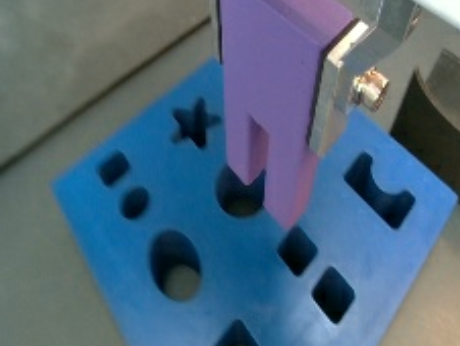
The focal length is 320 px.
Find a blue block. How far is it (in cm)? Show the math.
Pixel: (312, 304)
Endpoints: (84, 159), (384, 330)
Size in pixels = √((384 - 84)² + (330 - 159)²) = 345 px
Actual size ≈ 24.2 cm
Distance from the camera = focal length · actual size / size in pixels = 320 · 24.2 / 345 = 22.4 cm
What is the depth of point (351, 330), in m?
0.200
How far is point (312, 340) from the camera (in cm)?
19.7
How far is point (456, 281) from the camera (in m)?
0.264
